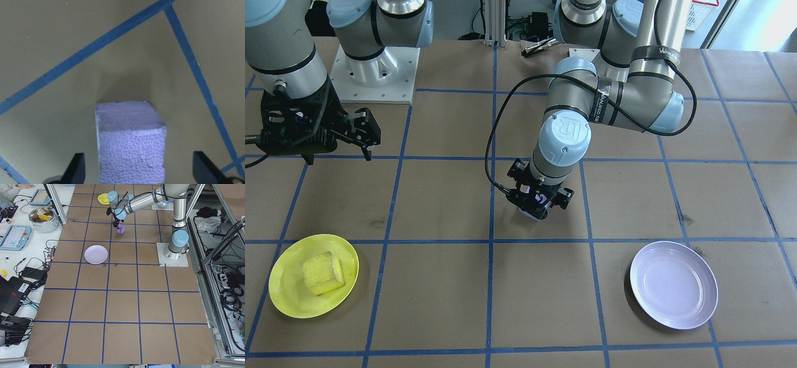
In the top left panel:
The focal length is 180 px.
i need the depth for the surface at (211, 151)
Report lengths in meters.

about 0.241 m

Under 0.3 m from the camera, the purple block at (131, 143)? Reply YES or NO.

YES

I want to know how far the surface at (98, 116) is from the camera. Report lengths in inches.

about 6.4 in

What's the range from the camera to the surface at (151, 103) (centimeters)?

about 20.6 cm

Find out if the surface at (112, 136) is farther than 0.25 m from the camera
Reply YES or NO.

NO

